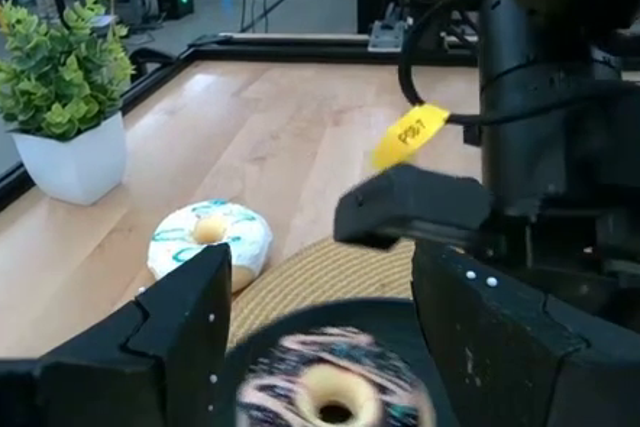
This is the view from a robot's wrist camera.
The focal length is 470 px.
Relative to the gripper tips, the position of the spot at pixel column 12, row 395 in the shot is lower.
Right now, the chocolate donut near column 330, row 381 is 135mm from the gripper tips.
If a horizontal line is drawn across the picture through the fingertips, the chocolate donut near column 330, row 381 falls below it.
